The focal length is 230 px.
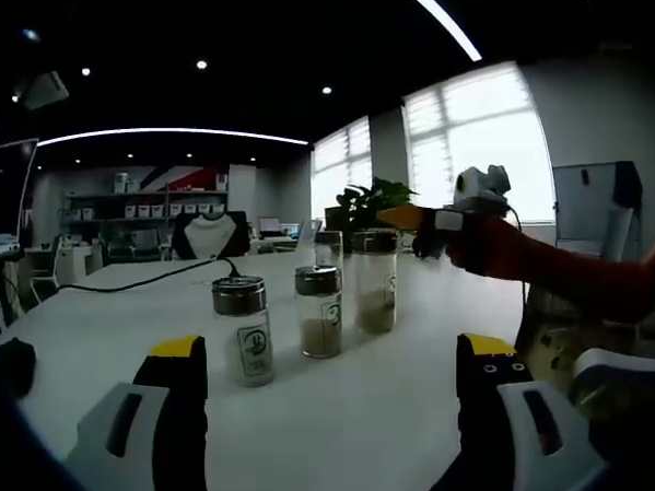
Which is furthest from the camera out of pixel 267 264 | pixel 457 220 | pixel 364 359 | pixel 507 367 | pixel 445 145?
pixel 445 145

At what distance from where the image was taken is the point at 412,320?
286 millimetres

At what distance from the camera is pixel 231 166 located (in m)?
4.875

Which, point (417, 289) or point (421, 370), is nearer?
point (421, 370)

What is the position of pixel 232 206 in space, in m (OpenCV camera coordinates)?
(-2.156, -0.877, 4.844)

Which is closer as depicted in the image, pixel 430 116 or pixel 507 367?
pixel 507 367

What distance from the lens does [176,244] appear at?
1.079 metres

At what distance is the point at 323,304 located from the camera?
0.681 feet

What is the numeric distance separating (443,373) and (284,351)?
0.158m

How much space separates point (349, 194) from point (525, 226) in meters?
1.817

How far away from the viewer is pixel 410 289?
0.453m

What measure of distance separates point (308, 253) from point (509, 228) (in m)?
1.138

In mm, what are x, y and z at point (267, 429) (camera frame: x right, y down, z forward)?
(-40, 119, 110)

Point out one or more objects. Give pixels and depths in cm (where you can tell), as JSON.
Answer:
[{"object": "white worktop", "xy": [338, 416], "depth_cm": 12.6}, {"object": "black cable", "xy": [140, 283]}, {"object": "potted plant", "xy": [371, 203], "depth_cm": 100.3}]

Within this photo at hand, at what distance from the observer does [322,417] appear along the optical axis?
0.125 meters

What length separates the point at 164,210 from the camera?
3.862 meters

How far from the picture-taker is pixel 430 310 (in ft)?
1.053

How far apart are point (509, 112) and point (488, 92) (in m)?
0.345
